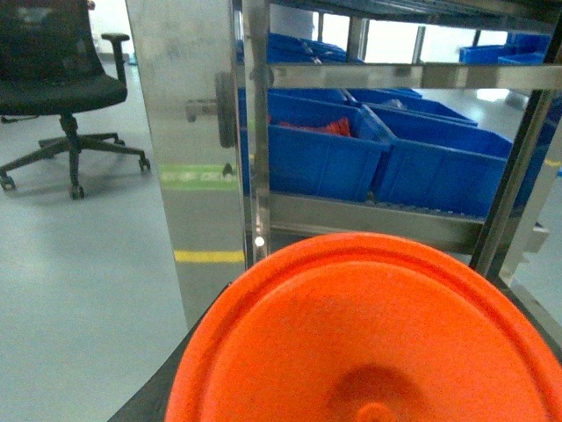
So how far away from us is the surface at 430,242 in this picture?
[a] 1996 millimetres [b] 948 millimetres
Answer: b
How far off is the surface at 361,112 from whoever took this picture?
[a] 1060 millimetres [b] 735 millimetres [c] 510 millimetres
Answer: a
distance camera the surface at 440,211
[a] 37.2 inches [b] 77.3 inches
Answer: a
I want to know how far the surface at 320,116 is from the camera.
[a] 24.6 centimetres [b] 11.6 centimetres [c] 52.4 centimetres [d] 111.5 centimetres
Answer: d
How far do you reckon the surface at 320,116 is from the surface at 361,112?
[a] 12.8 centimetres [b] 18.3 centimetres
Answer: a
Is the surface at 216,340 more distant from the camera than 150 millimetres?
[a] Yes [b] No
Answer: b
